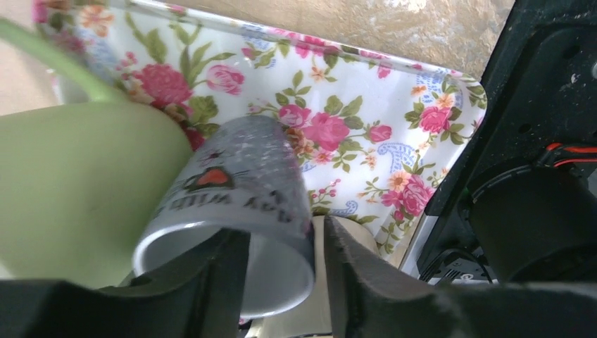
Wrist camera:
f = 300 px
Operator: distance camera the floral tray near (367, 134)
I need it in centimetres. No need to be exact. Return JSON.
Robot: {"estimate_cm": 17}
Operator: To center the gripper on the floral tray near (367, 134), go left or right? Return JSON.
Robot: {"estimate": "right"}
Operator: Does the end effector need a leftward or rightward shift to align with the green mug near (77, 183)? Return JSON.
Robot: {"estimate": "left"}
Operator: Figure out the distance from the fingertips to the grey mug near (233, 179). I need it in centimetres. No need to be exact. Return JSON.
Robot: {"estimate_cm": 5}
